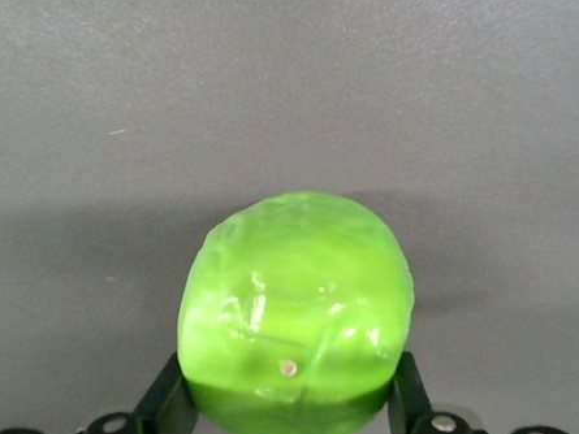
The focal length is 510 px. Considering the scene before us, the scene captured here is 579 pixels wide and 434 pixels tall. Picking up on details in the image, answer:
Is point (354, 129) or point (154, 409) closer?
point (154, 409)

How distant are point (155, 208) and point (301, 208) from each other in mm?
88

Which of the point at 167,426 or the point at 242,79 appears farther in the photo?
the point at 242,79

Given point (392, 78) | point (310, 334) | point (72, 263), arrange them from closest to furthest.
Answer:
point (310, 334)
point (392, 78)
point (72, 263)

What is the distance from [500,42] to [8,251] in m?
0.216

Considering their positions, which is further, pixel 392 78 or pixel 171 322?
pixel 171 322

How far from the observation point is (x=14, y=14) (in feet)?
0.639

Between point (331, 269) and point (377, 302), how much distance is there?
0.59 inches

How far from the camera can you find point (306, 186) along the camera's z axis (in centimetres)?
20.3

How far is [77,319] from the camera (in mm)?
220

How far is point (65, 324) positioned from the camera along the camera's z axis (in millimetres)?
220

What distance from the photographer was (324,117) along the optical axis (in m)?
0.197

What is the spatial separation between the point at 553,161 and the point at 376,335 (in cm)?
12.0

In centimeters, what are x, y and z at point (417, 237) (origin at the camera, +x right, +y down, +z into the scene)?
(5.3, 0.8, 20.5)

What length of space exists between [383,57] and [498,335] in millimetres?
127

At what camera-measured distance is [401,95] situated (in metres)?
0.194

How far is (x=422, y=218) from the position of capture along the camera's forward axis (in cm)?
20.3

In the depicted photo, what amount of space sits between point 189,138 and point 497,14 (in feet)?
0.421

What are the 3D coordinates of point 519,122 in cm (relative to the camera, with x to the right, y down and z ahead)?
(9.1, -3.7, 19.4)

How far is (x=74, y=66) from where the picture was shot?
7.78 inches

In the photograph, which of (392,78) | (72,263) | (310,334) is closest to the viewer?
(310,334)

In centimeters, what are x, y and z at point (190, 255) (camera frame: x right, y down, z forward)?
(-4.1, 1.6, 21.1)

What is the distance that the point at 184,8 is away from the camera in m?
0.191
